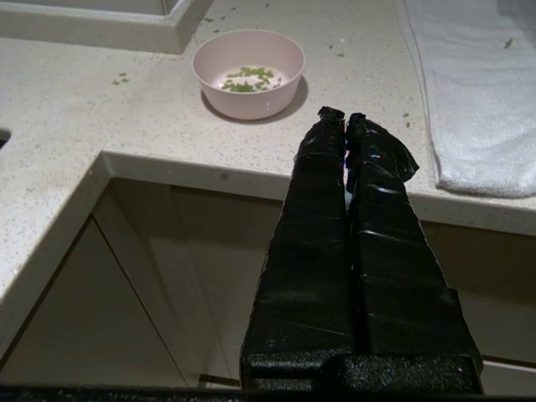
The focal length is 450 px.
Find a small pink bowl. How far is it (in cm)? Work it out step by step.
Pixel: (248, 47)
Opposite edges: (195, 74), (301, 74)
Size in the image = 301 - 195 = 106 px
True size ≈ 11.8 cm
Depth = focal length × true size / size in the image = 450 × 11.8 / 106 = 50.1 cm
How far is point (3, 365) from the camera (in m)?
0.343
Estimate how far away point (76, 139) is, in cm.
45.0
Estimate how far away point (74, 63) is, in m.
0.541
